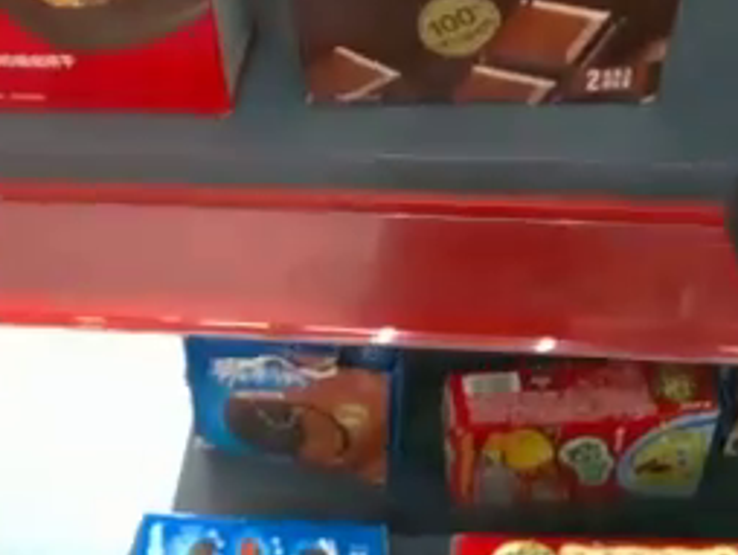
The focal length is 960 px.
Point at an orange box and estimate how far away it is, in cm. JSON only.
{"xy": [576, 431], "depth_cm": 53.5}
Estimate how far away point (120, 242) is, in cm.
24.8
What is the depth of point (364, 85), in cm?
24.4
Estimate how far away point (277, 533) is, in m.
0.495
